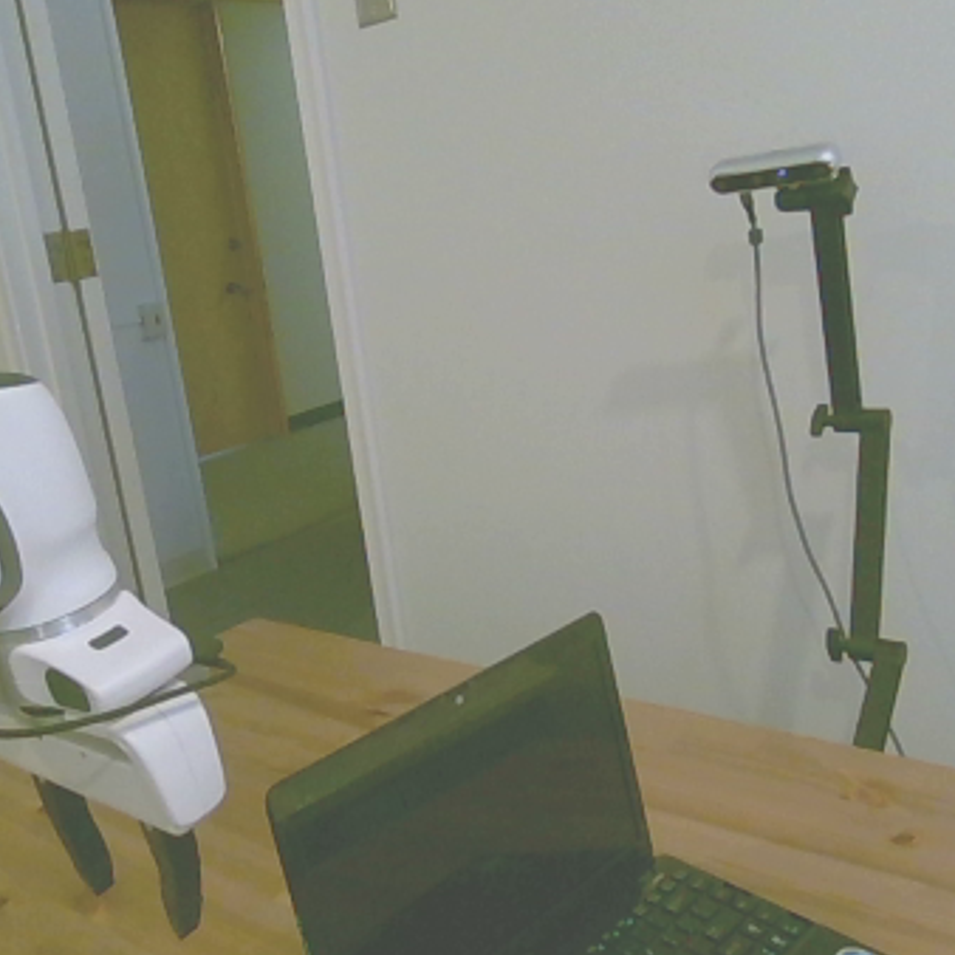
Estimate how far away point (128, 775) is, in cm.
61.1
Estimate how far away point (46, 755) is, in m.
0.666
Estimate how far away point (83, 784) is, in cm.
64.9
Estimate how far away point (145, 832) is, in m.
0.639
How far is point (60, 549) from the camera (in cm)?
59.2
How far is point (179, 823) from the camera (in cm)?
59.8
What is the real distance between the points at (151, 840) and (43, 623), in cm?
14.5
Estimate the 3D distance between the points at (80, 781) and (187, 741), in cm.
9.8
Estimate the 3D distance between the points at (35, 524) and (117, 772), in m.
0.148
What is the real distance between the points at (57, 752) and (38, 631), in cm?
10.2
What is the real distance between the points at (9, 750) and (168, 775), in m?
0.166
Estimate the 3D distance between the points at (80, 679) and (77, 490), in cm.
10.1
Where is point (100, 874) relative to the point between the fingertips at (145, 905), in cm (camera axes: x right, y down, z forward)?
-3.4, -1.3, 2.0
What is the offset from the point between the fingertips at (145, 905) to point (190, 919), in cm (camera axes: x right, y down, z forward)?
3.6, -0.4, -3.3
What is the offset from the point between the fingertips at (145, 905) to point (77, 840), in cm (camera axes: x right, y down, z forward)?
-4.4, -4.0, 0.5
